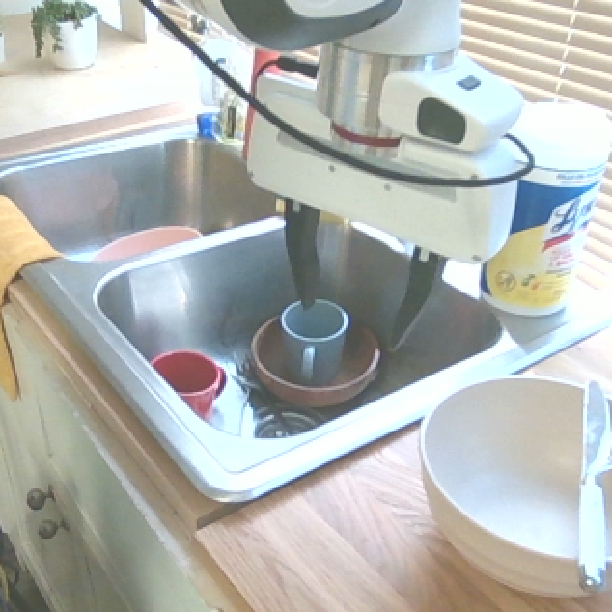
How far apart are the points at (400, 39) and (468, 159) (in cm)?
7.7
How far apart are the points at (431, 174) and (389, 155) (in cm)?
3.1
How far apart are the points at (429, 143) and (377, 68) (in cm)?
5.3
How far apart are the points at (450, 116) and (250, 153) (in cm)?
16.8
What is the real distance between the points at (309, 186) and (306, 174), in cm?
0.8
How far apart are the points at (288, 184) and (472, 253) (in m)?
0.142
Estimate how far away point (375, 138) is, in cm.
46.9
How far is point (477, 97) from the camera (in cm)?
42.8
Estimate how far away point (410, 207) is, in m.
0.488
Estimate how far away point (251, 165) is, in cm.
55.5
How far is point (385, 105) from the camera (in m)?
0.441
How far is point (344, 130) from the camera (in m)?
0.479
